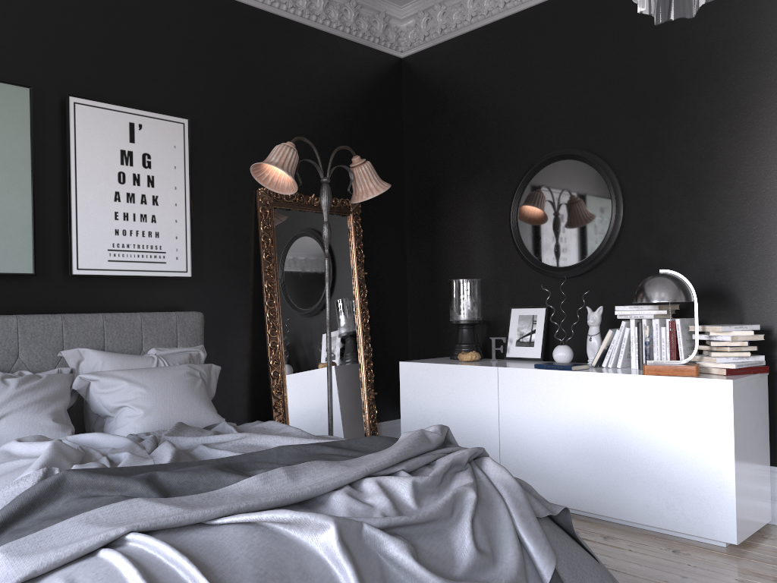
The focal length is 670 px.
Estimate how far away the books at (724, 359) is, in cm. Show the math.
Edges: (692, 358), (764, 358)
Actual size ≈ 40.9 cm
Size in pixels = 764 - 692 = 72 px
Depth = focal length × actual size / size in pixels = 670 × 40.9 / 72 = 380.6 cm
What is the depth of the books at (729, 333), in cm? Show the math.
Edges: (707, 333), (754, 333)
Actual size ≈ 27.2 cm
Size in pixels = 754 - 707 = 47 px
Depth = focal length × actual size / size in pixels = 670 × 27.2 / 47 = 387.7 cm
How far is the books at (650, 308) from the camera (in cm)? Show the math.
Edges: (614, 308), (678, 306)
Actual size ≈ 40.0 cm
Size in pixels = √((678 - 614)² + (308 - 306)²) = 64 px
Depth = focal length × actual size / size in pixels = 670 × 40.0 / 64 = 418.8 cm
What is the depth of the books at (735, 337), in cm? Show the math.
Edges: (698, 337), (763, 338)
Actual size ≈ 37.2 cm
Size in pixels = √((763 - 698)² + (338 - 337)²) = 65 px
Depth = focal length × actual size / size in pixels = 670 × 37.2 / 65 = 383.4 cm
